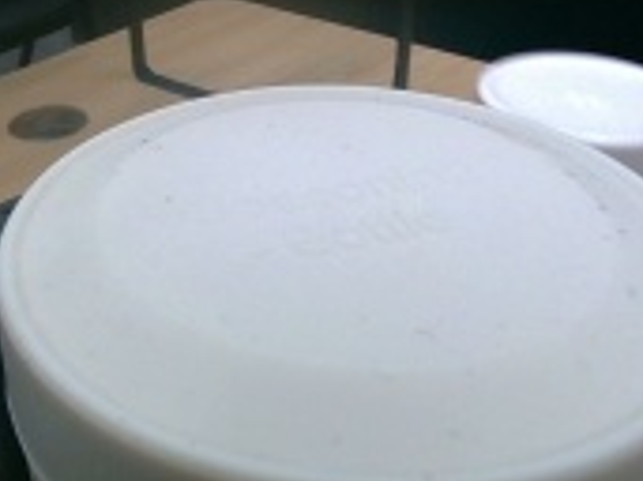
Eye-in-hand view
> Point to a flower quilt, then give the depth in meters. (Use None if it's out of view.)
None
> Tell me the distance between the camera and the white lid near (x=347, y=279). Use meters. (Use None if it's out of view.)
About 0.072 m.
